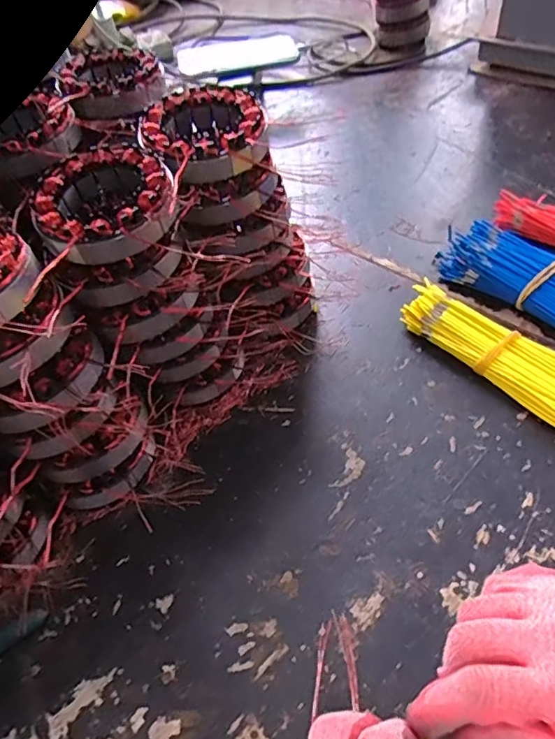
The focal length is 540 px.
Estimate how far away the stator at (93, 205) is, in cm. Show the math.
Edges: (29, 207), (175, 207)
Actual span ≈ 9.1 cm
Span in the image = 175 − 29 = 146 px
Depth = focal length × actual span ÷ span in the image = 540 × 9.1 ÷ 146 = 33.7 cm
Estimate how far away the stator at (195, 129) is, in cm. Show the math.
Edges: (136, 134), (266, 134)
Actual span ≈ 9.0 cm
Span in the image = 266 − 136 = 130 px
Depth = focal length × actual span ÷ span in the image = 540 × 9.0 ÷ 130 = 37.4 cm
